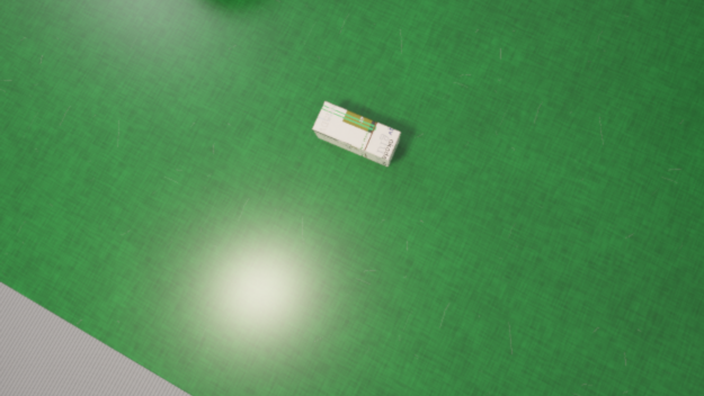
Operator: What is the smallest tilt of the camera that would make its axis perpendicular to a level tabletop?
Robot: 6 degrees
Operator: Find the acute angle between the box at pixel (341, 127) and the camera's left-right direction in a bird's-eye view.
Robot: 24 degrees
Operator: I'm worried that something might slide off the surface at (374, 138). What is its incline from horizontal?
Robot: 0 degrees
